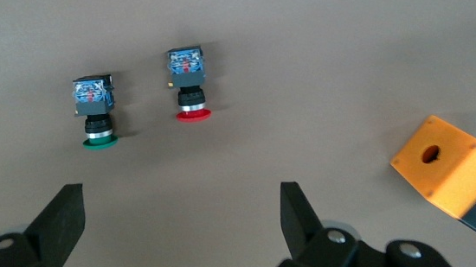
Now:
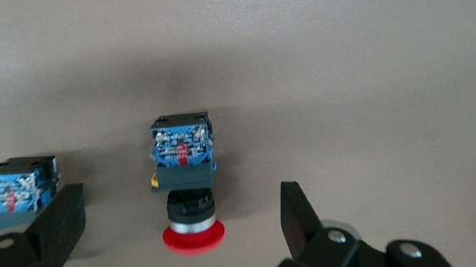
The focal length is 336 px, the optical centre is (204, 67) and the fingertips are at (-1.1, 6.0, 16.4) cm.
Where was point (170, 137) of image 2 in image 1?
[179, 57]
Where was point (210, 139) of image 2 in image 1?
[201, 58]
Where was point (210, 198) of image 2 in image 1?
[202, 93]
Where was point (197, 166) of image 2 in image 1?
[194, 73]
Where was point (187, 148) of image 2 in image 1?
[188, 62]
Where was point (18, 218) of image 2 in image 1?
[95, 104]
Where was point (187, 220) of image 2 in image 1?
[189, 104]
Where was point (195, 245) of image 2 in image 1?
[193, 117]
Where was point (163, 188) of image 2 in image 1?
[175, 86]
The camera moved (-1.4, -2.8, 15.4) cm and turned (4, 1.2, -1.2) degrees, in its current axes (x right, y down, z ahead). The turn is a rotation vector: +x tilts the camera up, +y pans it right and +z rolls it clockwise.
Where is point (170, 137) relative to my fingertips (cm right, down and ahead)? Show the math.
Same point in image 1: (179, 57)
Lens distortion: small
With the camera's turn undone = (179, 57) rotated by (-4, -1.2, 1.2) degrees = (172, 80)
Shift in y = 80 - 137 = -57 px
Pixels from centre = 80 - 67 = 13 px
Depth = (focal length * move down - pixels from centre * move ahead) / shift = (336 * (-2.8) - 13 * 15.4) / (-57) = (-940.8 - 200.2) / (-57) = -1141 / (-57) = 20.0 cm
Right of the camera = (x - centre x) * depth / focal length = (170 - 204) * 20.0 / 336 = -2.0 cm
Down from the camera = (y - centre y) * depth / focal length = (137 - 67) * 20.0 / 336 = 4.2 cm
From the fingertips = (right, down, depth) - fingertips = (-2.0, 4.2, 20.0) - (-1.1, 6.0, 16.4) = (-0.9, -1.8, 3.6) cm
Is that point where the fingertips would close? no
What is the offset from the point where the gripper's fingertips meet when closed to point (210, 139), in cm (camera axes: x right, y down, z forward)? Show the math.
Same point in image 1: (201, 58)
Lens distortion: small
With the camera's turn undone = (201, 58) rotated by (-4, -1.2, 1.2) degrees = (194, 81)
Shift in y = 81 - 139 = -58 px
Pixels from centre = 81 - 67 = 14 px
Depth = (focal length * move down - pixels from centre * move ahead) / shift = (336 * (-2.8) - 14 * 15.4) / (-58) = (-940.8 - 215.6) / (-58) = -1156.4 / (-58) = 19.9 cm
Right of the camera = (x - centre x) * depth / focal length = (210 - 204) * 19.9 / 336 = 0.4 cm
Down from the camera = (y - centre y) * depth / focal length = (139 - 67) * 19.9 / 336 = 4.3 cm
From the fingertips = (right, down, depth) - fingertips = (0.4, 4.3, 19.9) - (-1.1, 6.0, 16.4) = (1.5, -1.7, 3.5) cm
Is that point where the fingertips would close? no
